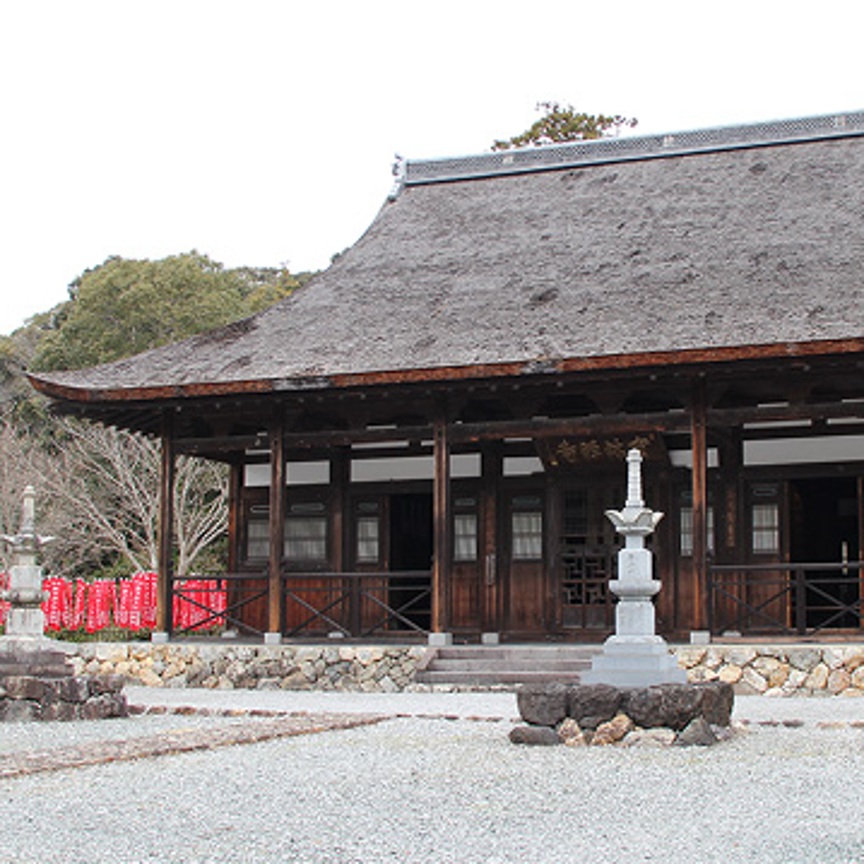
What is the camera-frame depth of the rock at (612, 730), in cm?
855.5
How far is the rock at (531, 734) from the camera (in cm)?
862.5
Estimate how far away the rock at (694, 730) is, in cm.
846.9
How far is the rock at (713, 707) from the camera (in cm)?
887.5
